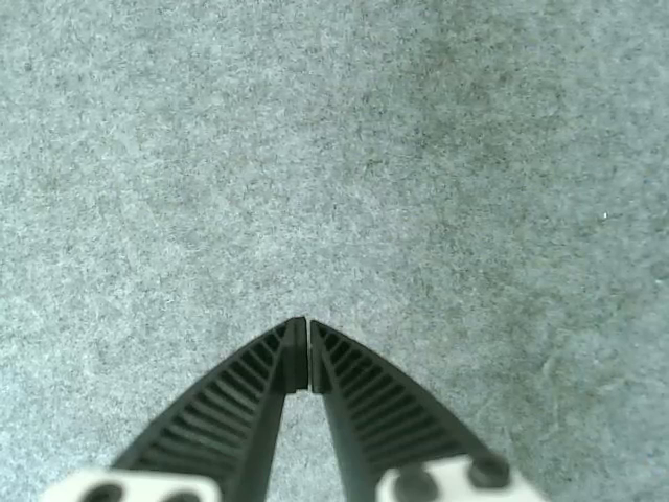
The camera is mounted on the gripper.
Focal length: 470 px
measured distance pixel x=567, y=388 to pixel x=169, y=483 (inches) ... 9
farther of pixel x=169, y=483 and pixel x=12, y=35 ... pixel x=12, y=35
line length pixel x=656, y=153 to pixel x=171, y=212 (inches) ... 10
pixel x=656, y=153 distance from lens (inches) ... 9
depth separation pixel x=456, y=475 to pixel x=277, y=306 (inches) ... 7
